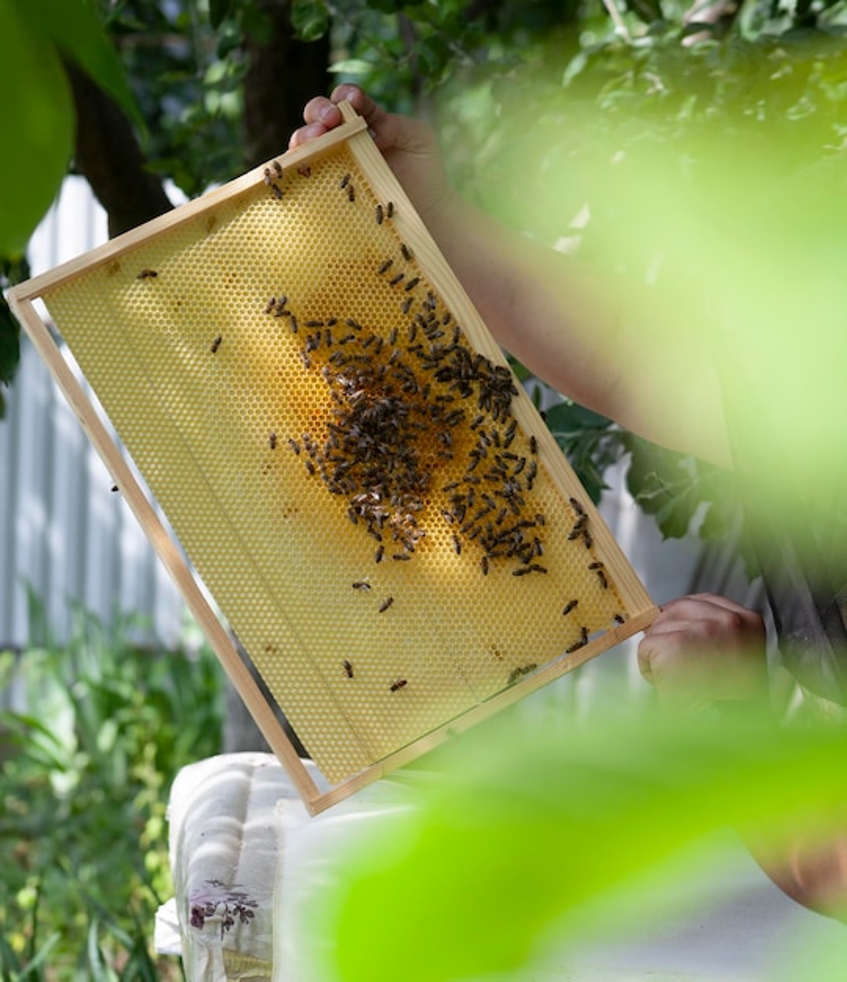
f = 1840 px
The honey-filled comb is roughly 1 ft across.
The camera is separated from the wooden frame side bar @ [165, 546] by 4 ft.
